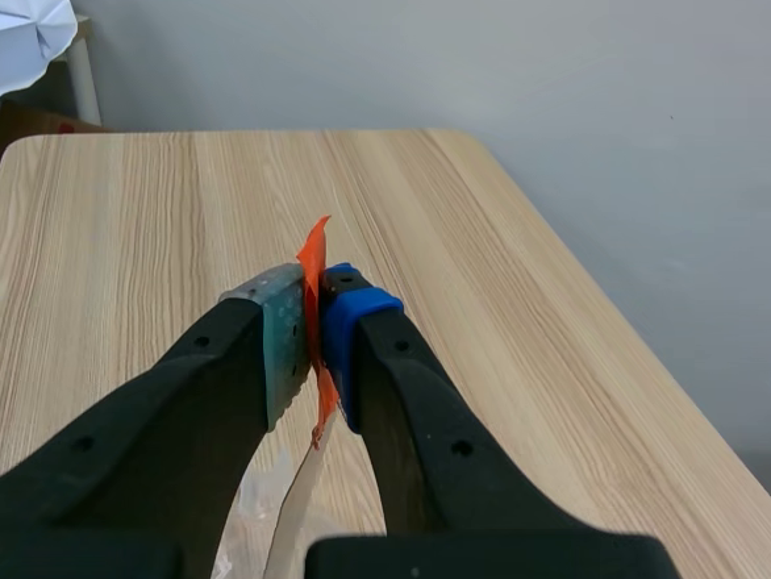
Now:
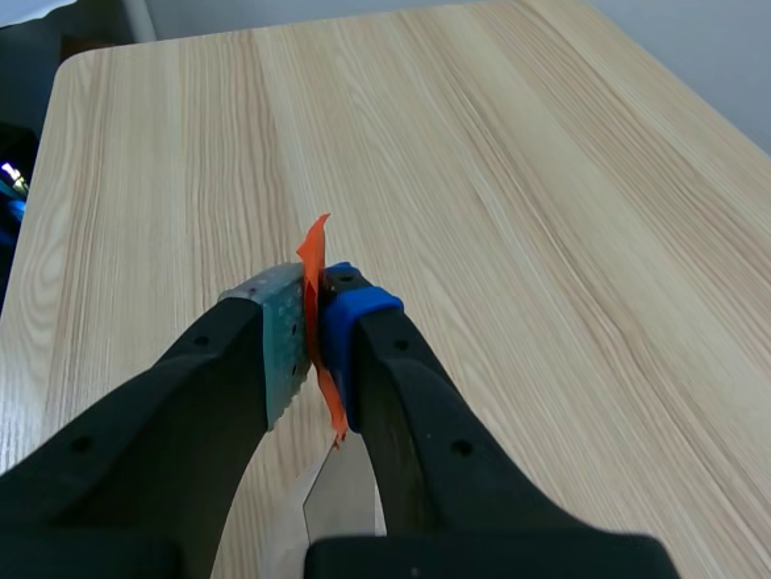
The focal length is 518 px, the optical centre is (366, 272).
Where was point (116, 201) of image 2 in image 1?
[52, 284]
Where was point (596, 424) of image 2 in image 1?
hidden
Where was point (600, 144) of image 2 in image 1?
[473, 265]
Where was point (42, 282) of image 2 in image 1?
out of view
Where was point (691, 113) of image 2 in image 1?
[546, 245]
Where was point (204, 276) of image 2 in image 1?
[128, 360]
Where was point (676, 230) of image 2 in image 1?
[523, 343]
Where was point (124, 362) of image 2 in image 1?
[46, 435]
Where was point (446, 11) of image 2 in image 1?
[363, 135]
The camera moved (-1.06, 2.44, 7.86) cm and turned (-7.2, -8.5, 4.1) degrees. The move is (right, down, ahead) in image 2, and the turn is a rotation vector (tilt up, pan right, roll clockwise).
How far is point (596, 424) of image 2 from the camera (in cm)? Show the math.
Same point in image 1: hidden, so can't triangulate
Estimated depth ≈ 28.0 cm
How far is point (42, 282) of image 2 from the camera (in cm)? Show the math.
Same point in image 1: out of view, so can't triangulate
Estimated depth ≈ 34.6 cm
